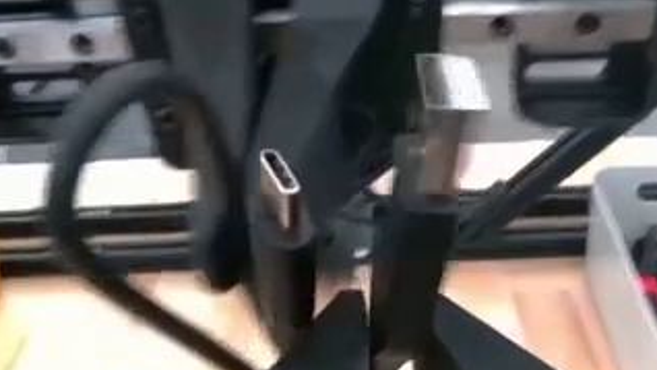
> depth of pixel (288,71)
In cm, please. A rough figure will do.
12 centimeters
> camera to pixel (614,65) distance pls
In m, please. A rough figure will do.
0.17 meters
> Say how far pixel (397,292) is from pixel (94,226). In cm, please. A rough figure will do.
55 centimeters
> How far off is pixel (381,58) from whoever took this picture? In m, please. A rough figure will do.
0.14 meters
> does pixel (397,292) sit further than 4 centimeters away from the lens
Yep
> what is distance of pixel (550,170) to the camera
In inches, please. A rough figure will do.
19 inches
